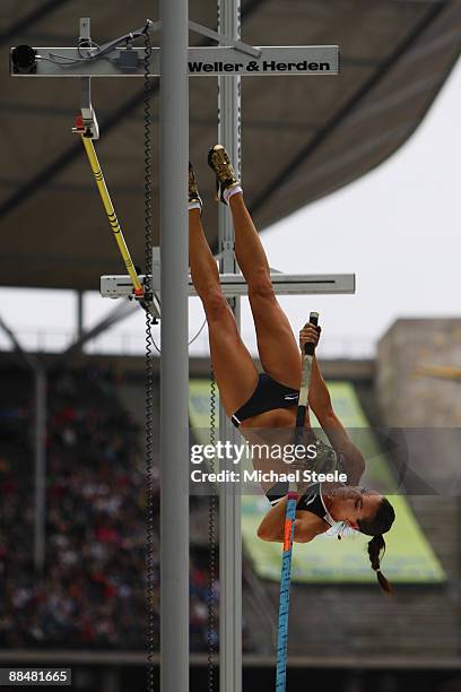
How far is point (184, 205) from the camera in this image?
9219 mm

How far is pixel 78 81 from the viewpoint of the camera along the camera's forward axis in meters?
32.3

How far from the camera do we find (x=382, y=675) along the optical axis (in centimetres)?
4347

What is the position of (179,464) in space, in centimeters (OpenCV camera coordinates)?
(-18, 42, 899)

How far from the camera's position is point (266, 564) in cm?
5606

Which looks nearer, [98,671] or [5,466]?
[98,671]

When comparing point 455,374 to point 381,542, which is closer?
point 381,542

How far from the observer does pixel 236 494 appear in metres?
14.3

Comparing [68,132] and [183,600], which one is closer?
[183,600]

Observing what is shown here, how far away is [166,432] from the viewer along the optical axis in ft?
29.6

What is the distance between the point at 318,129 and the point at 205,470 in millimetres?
27046

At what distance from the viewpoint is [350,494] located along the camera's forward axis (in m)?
12.3

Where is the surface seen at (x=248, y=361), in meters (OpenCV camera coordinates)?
(0.09, 0.08, 13.01)

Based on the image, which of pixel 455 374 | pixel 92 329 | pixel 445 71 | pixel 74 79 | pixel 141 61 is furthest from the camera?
pixel 455 374

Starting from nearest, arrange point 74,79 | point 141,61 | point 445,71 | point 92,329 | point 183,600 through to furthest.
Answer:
point 183,600
point 141,61
point 74,79
point 445,71
point 92,329

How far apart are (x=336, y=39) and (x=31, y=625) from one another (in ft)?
44.2

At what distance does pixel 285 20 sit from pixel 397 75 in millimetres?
2963

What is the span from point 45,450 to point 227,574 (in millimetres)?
42279

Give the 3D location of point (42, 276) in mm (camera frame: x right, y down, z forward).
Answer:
(-3771, -1393, 51125)

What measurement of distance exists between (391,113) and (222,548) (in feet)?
77.8

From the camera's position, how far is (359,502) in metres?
12.3

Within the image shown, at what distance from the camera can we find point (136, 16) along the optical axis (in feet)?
108

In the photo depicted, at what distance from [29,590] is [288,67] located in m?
37.4
